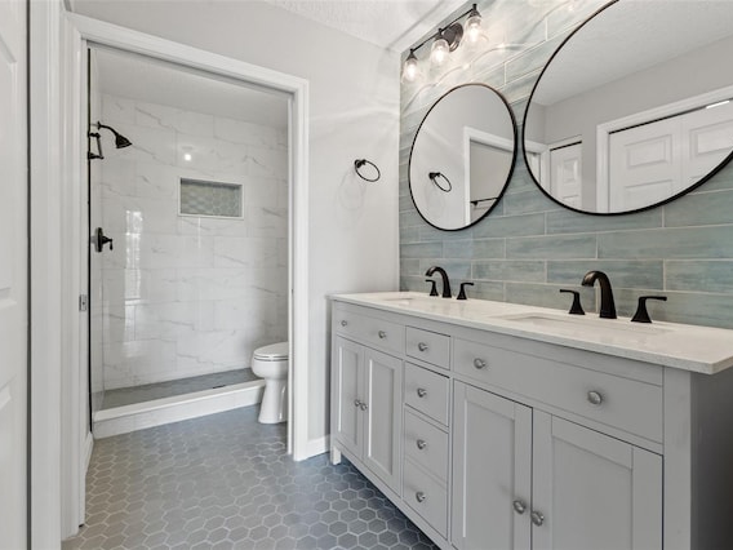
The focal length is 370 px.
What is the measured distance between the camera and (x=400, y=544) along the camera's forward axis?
1467 mm

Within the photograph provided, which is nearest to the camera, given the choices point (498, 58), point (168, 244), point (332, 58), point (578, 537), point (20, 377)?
point (578, 537)

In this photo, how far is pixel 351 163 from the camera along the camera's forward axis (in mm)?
2246

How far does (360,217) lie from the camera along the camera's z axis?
2.30 m

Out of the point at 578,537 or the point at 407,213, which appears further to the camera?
the point at 407,213

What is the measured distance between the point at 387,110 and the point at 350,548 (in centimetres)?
231

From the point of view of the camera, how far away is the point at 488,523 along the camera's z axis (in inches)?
45.1

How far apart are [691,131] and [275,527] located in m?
2.10

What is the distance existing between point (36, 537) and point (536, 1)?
105 inches

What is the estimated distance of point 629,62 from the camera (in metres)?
1.32

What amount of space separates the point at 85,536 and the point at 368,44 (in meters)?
2.81

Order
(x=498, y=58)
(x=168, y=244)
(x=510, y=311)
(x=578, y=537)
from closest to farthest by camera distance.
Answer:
(x=578, y=537), (x=510, y=311), (x=498, y=58), (x=168, y=244)

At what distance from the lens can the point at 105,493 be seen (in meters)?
1.80

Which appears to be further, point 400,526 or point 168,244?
point 168,244

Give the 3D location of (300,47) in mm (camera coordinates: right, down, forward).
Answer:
(-362, -1251, 2070)

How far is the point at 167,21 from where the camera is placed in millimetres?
1743

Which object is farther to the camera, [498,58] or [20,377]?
[498,58]

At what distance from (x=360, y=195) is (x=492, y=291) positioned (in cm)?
99

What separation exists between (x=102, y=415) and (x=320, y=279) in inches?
63.4

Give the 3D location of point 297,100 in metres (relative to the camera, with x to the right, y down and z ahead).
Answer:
(-0.37, -0.95, 2.05)

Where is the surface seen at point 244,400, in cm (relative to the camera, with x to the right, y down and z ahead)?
(-91, 95, 285)

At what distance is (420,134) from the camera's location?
7.40 ft

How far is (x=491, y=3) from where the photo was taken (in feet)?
5.94
